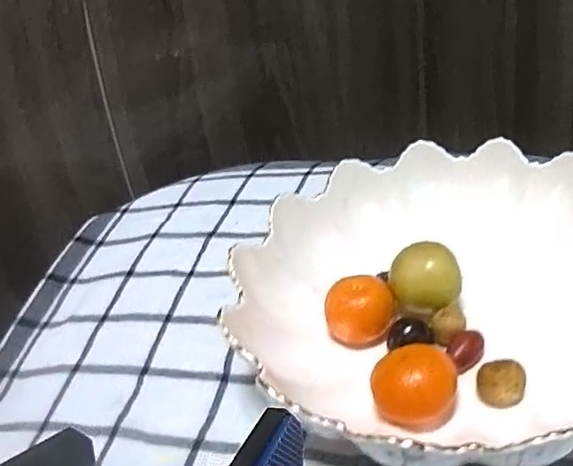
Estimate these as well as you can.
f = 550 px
> camera to point column 251, row 187 distance pls
Report lengths in centimeters. Just the number.
55.7
> What is the depth value of point column 198, row 325, in centimeters? Just the number.
39.8
> Work out how far point column 17, row 245 is from the camera's viewpoint. Report lengths in centimeters. Just the number.
59.5
> Roughly how far is point column 369, row 350 from point column 17, row 245 in the actual scene, in centimeters? Just the number.
46.3
